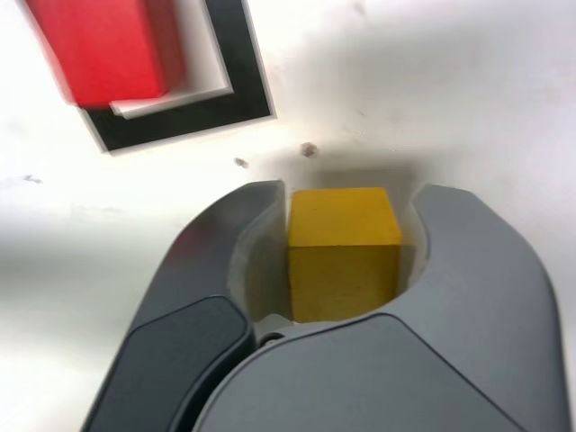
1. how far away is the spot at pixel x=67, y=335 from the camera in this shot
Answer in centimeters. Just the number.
29.1
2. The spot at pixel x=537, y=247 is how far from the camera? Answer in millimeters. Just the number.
223
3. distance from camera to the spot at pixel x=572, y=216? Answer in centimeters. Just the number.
21.0
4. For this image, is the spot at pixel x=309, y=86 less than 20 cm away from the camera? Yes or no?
yes
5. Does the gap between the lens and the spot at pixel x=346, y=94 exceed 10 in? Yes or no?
no
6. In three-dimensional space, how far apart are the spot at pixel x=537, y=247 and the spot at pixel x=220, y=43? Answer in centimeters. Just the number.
22.5
